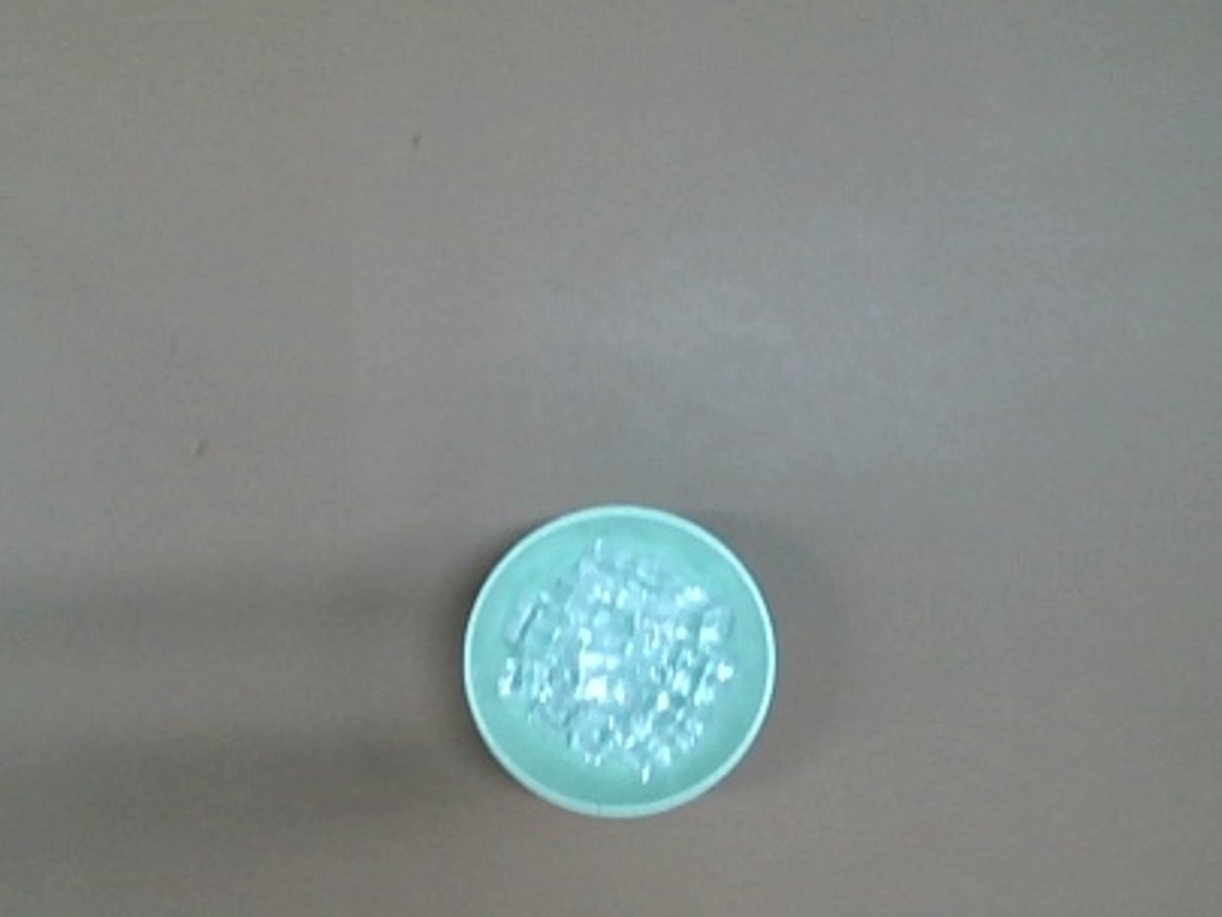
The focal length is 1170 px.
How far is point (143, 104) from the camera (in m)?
0.541
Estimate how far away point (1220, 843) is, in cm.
56.3
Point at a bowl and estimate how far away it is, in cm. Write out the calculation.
Position in the image: (620, 665)
Edge pixels: (463, 662), (776, 662)
Size in pixels = 776 − 463 = 313 px
Actual size ≈ 13.8 cm
Distance from the camera = focal length × actual size / size in pixels = 1170 × 13.8 / 313 = 51.6 cm
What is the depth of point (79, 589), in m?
0.560
